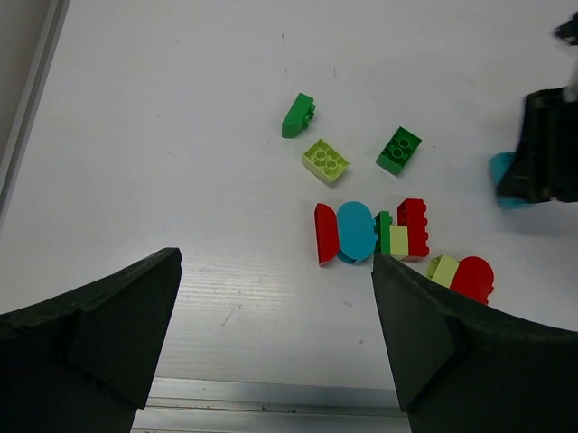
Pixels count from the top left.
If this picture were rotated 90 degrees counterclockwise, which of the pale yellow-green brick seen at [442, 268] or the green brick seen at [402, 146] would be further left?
the green brick
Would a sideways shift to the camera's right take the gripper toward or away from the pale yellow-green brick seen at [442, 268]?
toward
